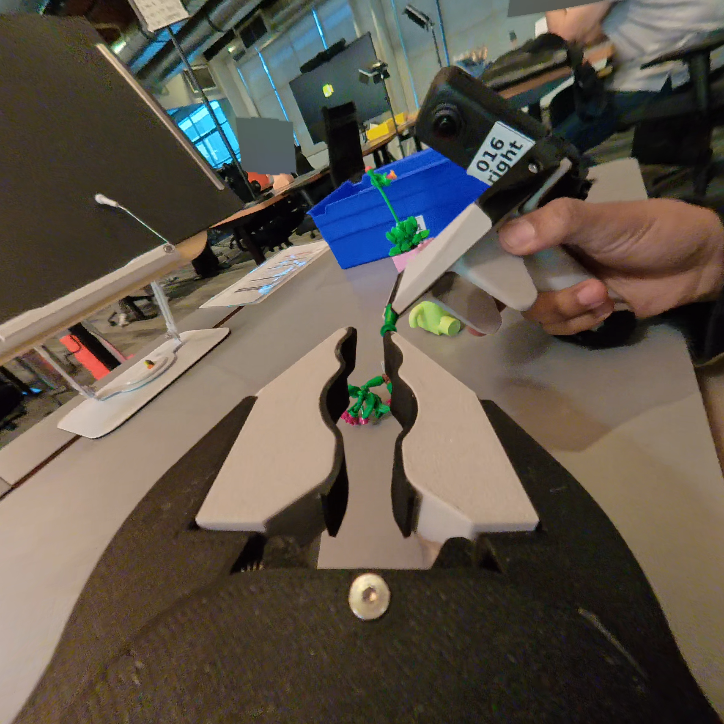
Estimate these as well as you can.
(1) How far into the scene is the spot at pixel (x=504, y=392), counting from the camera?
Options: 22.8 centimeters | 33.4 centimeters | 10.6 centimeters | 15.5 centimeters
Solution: 22.8 centimeters
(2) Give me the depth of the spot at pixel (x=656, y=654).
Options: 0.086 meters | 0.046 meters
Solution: 0.046 meters
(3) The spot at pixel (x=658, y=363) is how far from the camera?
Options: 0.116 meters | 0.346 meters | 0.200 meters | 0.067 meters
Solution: 0.200 meters
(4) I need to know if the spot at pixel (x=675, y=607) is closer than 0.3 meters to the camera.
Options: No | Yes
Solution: Yes
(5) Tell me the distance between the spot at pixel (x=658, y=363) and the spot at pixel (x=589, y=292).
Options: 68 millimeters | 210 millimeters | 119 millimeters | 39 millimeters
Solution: 68 millimeters
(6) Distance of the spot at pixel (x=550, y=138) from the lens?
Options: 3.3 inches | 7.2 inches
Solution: 7.2 inches
